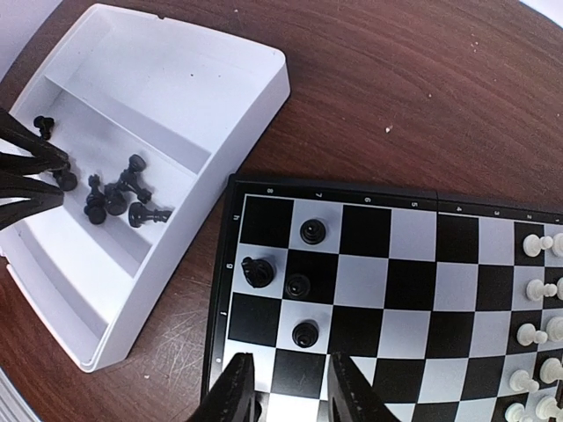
Operator: Judging from the image, how far is the spot at x=188, y=48 from the board @ x=422, y=282 (mm)? No need to be exact. Format: JSON
Robot: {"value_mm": 280}
Operator: Roughly how far is the spot at x=424, y=25 from the spot at x=346, y=334 in the actual scene (mm)? No need to be exact. Format: JSON
Robot: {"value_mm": 283}
Operator: Which object lies further away from the lens, the spot at x=67, y=302 or the board @ x=422, y=282? Format: JSON
Robot: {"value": "spot at x=67, y=302"}
Operator: is the camera less than 400 millimeters away from the spot at x=339, y=93
Format: JSON
Robot: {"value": true}
